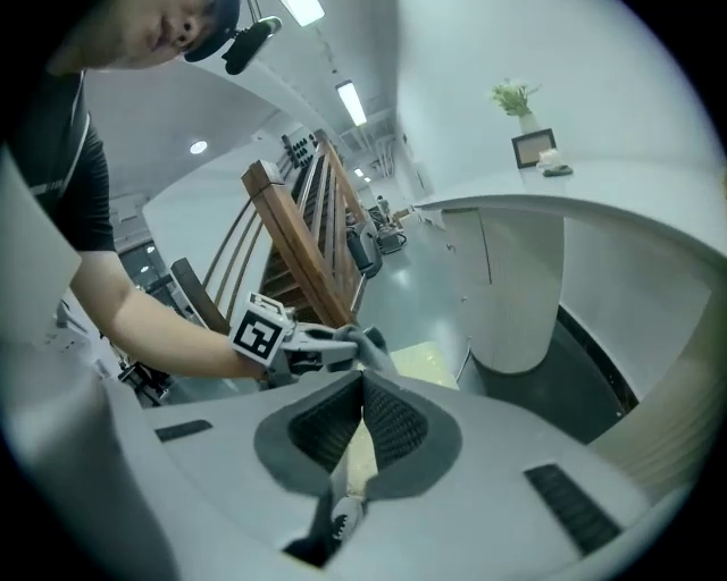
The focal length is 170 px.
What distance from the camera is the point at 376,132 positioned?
2875 millimetres

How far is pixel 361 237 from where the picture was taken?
7.054ft

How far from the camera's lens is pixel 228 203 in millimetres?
1959

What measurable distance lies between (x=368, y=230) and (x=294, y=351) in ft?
7.667

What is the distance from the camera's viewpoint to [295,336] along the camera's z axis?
0.238 metres

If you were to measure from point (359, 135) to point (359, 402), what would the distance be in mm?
4127

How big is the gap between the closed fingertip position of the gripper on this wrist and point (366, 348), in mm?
188

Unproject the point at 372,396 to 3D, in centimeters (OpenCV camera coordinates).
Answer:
(0.5, 6.6, 9.3)

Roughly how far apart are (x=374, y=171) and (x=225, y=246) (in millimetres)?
4931

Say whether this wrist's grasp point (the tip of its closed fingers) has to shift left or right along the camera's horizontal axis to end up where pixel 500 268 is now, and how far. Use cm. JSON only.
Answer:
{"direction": "right", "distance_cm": 38.6}

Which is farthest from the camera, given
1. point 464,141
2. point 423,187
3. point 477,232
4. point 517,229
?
point 423,187

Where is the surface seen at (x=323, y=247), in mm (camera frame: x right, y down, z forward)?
(-326, -313, 1329)

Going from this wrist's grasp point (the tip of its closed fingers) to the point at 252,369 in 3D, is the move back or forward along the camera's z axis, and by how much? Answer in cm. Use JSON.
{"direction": "forward", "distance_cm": 10.8}

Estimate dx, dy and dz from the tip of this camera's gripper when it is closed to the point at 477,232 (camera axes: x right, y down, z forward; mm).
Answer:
(310, -200, 292)

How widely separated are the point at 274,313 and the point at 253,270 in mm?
2361

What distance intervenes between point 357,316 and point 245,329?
56.19 inches

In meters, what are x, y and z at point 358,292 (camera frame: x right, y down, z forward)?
(-0.060, 0.055, 1.828)

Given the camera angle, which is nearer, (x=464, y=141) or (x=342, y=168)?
(x=464, y=141)

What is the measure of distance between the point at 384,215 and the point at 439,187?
188.3cm

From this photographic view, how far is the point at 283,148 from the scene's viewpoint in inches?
147.38

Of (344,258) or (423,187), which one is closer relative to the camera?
(344,258)

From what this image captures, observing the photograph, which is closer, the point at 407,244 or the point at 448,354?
the point at 448,354

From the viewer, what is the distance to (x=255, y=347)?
0.192m

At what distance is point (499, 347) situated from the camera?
53.6 centimetres

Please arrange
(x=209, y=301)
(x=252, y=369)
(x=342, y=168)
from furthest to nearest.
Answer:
(x=342, y=168) → (x=209, y=301) → (x=252, y=369)

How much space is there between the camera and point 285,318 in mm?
221

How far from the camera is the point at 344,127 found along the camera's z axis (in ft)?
8.166
